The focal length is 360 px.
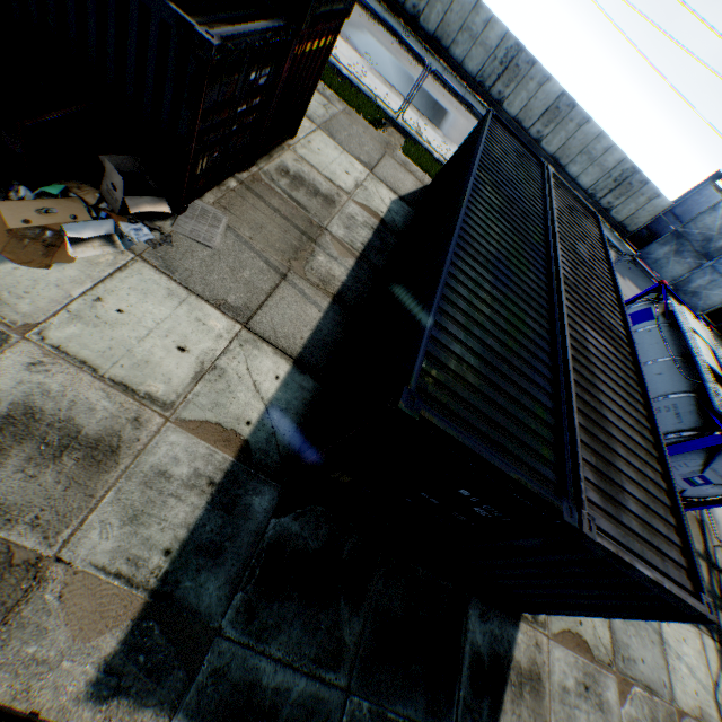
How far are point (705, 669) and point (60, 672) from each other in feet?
44.2

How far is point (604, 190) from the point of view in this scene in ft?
84.4

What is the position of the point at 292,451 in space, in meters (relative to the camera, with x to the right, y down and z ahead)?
(-1.12, 1.49, 5.93)

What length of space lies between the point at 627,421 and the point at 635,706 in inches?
236

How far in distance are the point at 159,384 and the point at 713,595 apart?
1594 centimetres

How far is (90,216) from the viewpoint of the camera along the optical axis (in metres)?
5.98

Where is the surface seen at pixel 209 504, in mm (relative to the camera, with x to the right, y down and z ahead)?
(-2080, 1972, 4949)

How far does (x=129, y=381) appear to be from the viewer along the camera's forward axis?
5.13 metres

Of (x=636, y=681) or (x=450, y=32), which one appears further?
(x=450, y=32)

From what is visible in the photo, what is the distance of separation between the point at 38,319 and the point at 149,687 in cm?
469

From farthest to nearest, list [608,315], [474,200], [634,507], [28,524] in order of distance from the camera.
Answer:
1. [608,315]
2. [474,200]
3. [634,507]
4. [28,524]

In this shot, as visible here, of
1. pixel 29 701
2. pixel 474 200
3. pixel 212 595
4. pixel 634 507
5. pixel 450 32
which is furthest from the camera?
pixel 450 32

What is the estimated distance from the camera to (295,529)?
5387 mm

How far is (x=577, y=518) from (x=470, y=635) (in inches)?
137

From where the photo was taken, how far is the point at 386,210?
438 inches

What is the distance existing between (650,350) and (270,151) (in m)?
13.1

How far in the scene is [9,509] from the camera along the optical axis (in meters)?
3.93

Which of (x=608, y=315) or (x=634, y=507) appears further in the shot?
(x=608, y=315)

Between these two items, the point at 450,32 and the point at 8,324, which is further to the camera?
the point at 450,32

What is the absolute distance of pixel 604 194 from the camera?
2591 centimetres

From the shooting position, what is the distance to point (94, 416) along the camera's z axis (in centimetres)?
472

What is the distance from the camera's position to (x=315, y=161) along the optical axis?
405 inches

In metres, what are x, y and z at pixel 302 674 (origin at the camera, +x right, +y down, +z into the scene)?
(-0.74, 4.01, 4.62)
